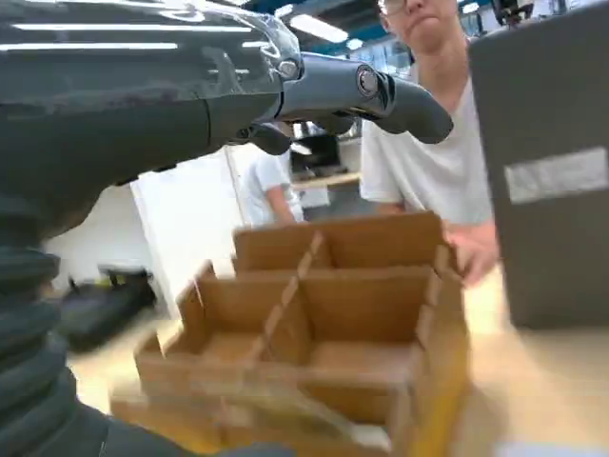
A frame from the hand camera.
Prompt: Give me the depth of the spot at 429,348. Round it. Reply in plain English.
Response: 20 cm.

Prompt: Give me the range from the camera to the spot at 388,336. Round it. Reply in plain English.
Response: 26 cm, roughly.

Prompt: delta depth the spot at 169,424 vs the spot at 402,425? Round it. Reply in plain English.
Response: Roughly 8 cm.

